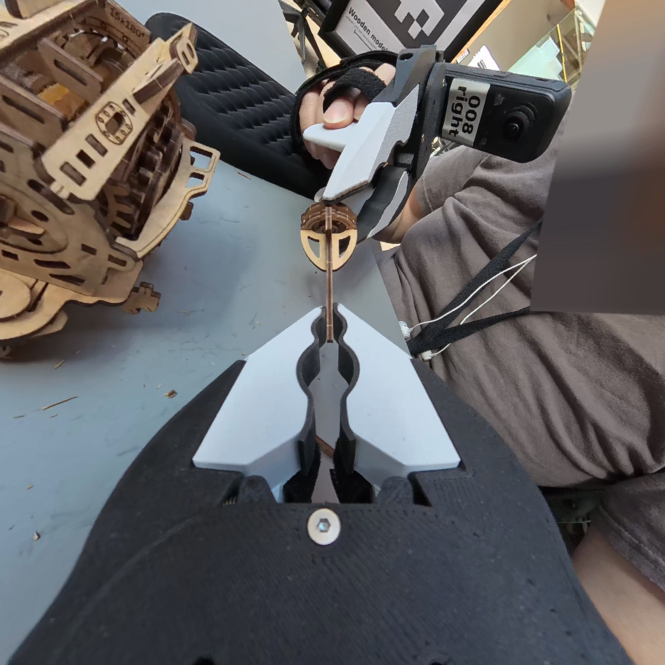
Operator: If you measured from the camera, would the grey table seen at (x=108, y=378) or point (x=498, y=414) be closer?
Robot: grey table seen at (x=108, y=378)
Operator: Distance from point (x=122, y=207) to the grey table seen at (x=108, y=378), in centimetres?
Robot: 6.9
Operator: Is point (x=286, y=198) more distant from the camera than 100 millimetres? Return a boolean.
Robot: true
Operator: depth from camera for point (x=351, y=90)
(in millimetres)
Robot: 170
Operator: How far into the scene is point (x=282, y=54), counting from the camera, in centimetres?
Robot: 35.6
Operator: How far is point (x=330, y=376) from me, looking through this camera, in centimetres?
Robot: 19.7
